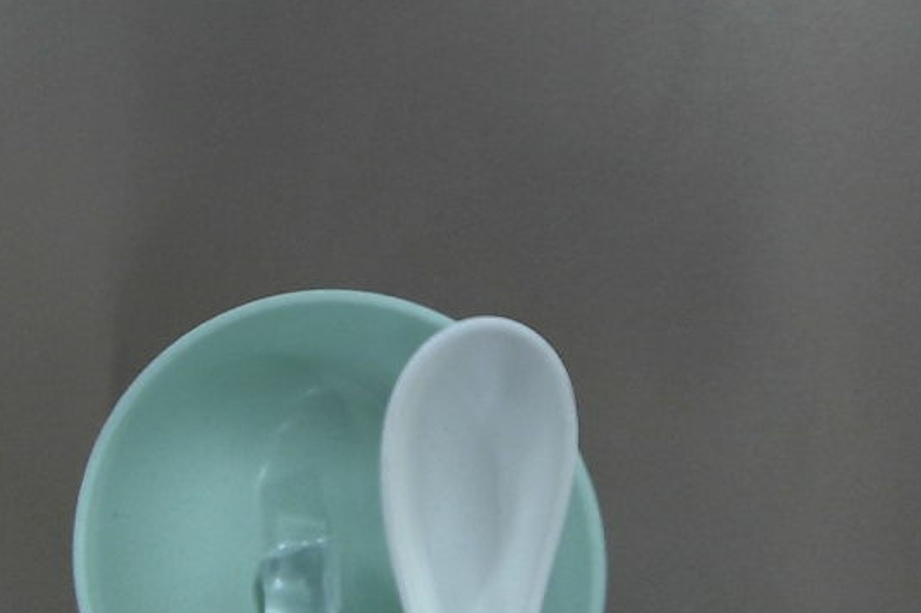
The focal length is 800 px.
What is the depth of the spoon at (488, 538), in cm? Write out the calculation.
Real span ~ 3.5 cm
Edge pixels: (386, 538), (560, 538)
Apparent span = 560 - 386 = 174 px
Distance = focal length * real span / apparent span = 800 * 3.5 / 174 = 16.1 cm
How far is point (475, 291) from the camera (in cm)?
25.1
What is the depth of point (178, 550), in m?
0.23
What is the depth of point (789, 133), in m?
0.24
